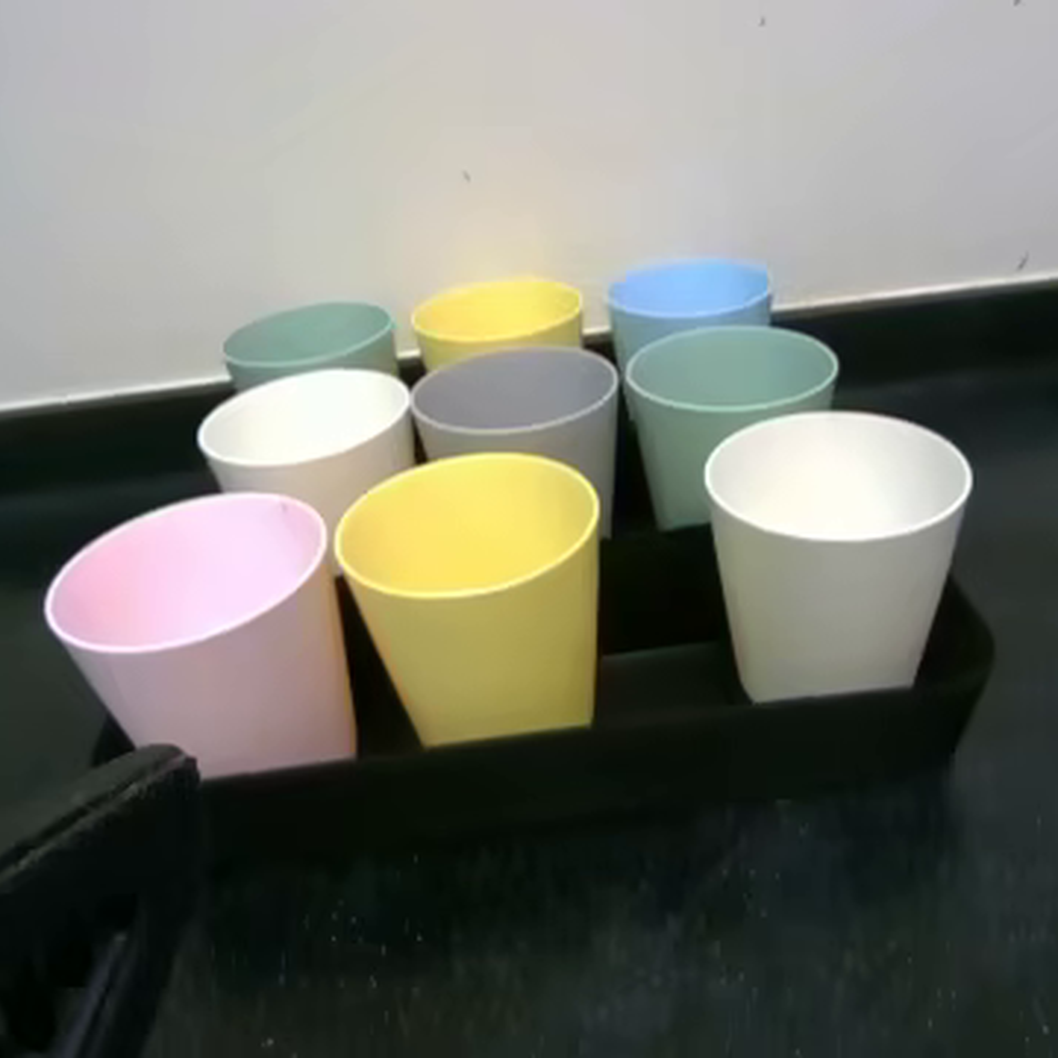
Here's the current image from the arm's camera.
which way does the black tray @ (680, 747) need to move to get to the pink cup @ (192, 606)? left or right?
A. left
B. right
Answer:
A.
Could you check if the yellow cup @ (465, 539) is to the left or right of the pink cup @ (192, 606) in this image?
A. left
B. right
Answer:
B.
Is a gripper opening of 0.1 metres wide enough to fit around the yellow cup @ (465, 539)?
A. No
B. Yes
Answer:
B.
In image coordinates, must the black tray @ (680, 747) move up or down to reach the yellow cup @ (465, 539)?
A. up
B. down
Answer:
A.
